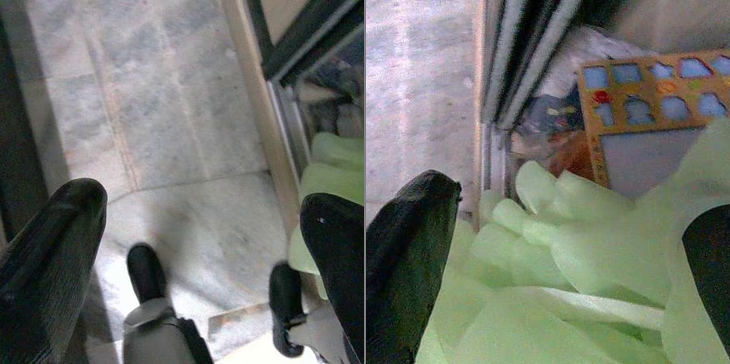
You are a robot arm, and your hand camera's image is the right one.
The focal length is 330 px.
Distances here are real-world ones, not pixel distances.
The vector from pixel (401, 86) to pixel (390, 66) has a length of 4.7 cm.
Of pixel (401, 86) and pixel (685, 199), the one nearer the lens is pixel (685, 199).
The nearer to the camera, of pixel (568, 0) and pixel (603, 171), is pixel (568, 0).
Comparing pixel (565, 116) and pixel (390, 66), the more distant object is pixel (390, 66).
